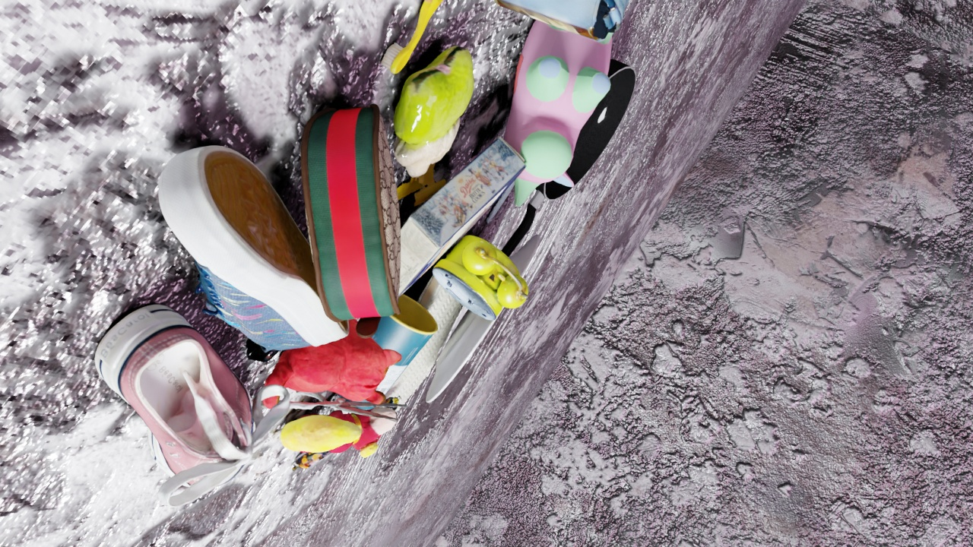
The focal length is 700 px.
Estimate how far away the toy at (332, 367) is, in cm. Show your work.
Edges: (266, 378), (385, 399)
Actual size across the view ≈ 11.3 cm
Apparent size = √((385 - 266)² + (399 - 378)²) = 121 px
Distance = focal length × actual size / apparent size = 700 × 11.3 / 121 = 65.4 cm
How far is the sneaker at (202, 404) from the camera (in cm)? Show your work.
Edges: (100, 340), (249, 461)
Actual size across the view ≈ 14.4 cm
Apparent size = √((249 - 100)² + (461 - 340)²) = 192 px
Distance = focal length × actual size / apparent size = 700 × 14.4 / 192 = 52.5 cm
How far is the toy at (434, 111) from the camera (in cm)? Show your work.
Edges: (459, 47), (408, 175)
Actual size across the view ≈ 11.8 cm
Apparent size = √((459 - 408)² + (175 - 47)²) = 138 px
Distance = focal length × actual size / apparent size = 700 × 11.8 / 138 = 59.9 cm
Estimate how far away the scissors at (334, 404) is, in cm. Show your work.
Edges: (255, 397), (397, 409)
Actual size across the view ≈ 14.0 cm
Apparent size = √((397 - 255)² + (409 - 397)²) = 143 px
Distance = focal length × actual size / apparent size = 700 × 14.0 / 143 = 68.5 cm
